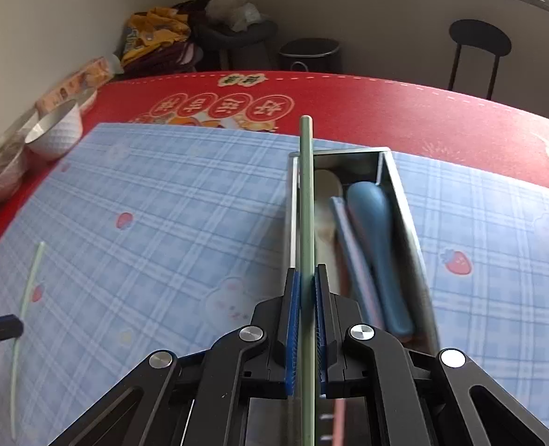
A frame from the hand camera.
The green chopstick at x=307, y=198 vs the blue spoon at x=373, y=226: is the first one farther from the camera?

no

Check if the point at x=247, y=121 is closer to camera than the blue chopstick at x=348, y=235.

no

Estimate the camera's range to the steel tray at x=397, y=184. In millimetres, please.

~222 millimetres

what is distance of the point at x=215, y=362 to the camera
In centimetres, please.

~6.7 centimetres

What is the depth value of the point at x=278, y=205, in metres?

~0.284 metres

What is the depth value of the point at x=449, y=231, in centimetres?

~22.9 centimetres

